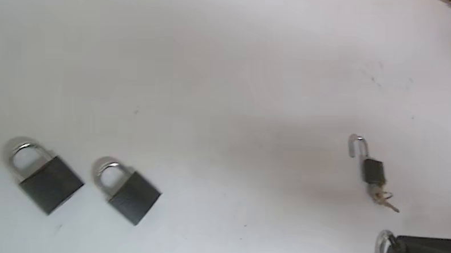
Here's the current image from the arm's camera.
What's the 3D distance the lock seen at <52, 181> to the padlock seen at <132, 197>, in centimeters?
Roughly 5.7 centimeters.
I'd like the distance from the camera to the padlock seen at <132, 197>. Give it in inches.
It's about 12.1 inches away.
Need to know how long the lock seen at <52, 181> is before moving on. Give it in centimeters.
I make the lock seen at <52, 181> about 5.8 centimeters.
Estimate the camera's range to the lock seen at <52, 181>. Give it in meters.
Its depth is about 0.279 meters.
